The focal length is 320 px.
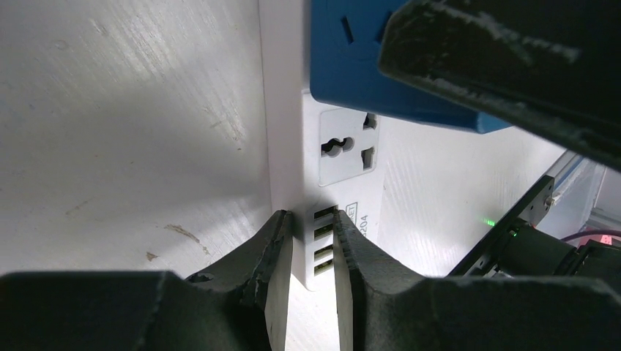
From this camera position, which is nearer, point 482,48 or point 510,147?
point 482,48

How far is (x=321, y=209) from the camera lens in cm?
14.9

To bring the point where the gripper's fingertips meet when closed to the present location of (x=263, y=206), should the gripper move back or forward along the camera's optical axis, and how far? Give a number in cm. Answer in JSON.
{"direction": "forward", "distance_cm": 2.3}

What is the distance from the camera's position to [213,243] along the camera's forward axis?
165 millimetres

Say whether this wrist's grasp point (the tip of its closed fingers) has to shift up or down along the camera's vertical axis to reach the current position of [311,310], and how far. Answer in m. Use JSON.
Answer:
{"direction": "down", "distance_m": 0.074}

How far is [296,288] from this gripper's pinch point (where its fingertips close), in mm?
82

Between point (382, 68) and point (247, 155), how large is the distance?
93 mm

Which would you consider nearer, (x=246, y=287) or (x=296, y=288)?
(x=246, y=287)

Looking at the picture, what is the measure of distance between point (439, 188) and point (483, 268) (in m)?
0.167

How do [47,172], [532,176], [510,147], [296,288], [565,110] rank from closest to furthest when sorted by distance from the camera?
[565,110] → [47,172] → [296,288] → [510,147] → [532,176]

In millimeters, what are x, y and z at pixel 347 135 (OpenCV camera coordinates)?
(16, -20, 138)

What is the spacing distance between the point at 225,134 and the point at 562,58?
12.3cm

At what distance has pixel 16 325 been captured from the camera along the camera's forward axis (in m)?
0.032

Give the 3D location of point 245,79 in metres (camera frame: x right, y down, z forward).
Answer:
(-0.028, -0.045, 0.139)

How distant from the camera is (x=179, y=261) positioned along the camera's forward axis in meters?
0.159

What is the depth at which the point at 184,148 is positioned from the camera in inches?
5.43

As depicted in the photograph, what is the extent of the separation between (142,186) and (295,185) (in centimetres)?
6.4

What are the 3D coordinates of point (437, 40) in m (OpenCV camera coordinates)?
(0.026, -0.029, 0.065)

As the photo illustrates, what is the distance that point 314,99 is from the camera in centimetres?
12.1

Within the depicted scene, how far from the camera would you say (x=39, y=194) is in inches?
4.61

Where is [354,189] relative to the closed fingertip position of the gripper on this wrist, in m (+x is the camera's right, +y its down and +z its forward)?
(0.023, -0.015, 0.005)

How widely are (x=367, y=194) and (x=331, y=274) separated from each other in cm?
4.8

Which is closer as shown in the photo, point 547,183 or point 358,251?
point 358,251

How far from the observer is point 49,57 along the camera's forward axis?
104mm

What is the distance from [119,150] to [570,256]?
40.3 centimetres

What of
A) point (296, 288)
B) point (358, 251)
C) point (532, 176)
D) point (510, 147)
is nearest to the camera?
point (358, 251)

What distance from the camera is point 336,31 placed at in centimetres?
10.0
